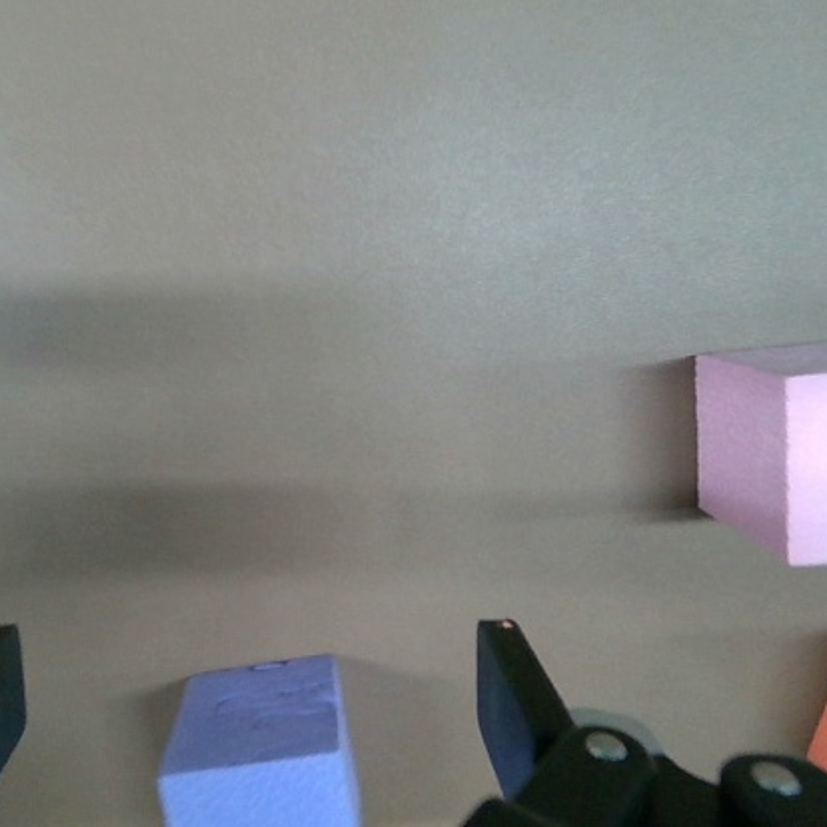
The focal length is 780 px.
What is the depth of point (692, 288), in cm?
28.4
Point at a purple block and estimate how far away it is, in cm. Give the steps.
Pixel: (258, 758)
Endpoints: (168, 741), (348, 741)
Apparent span = 348 − 168 = 180 px
Actual span ≈ 6.3 cm
Depth = focal length × actual span / apparent span = 780 × 6.3 / 180 = 27.3 cm
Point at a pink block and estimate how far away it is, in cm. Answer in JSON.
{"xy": [818, 478], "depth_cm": 23.4}
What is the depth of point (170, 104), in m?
0.28
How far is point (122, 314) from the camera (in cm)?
29.0
